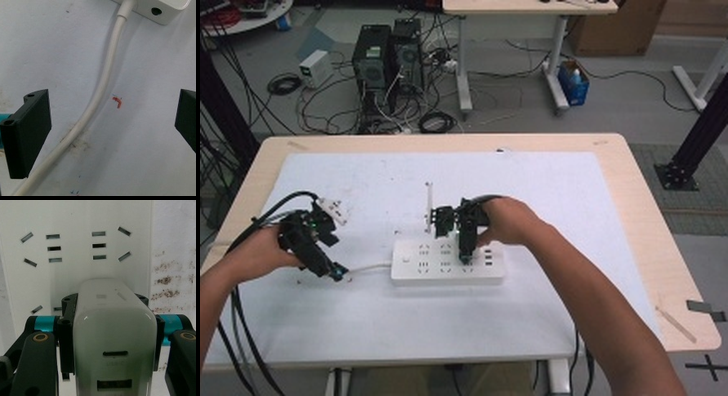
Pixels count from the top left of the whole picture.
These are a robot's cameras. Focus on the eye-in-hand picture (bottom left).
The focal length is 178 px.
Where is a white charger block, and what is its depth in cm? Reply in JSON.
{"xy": [114, 339], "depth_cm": 6.3}
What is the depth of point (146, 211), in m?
0.096
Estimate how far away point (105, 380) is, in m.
0.067
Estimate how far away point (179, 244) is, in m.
0.128
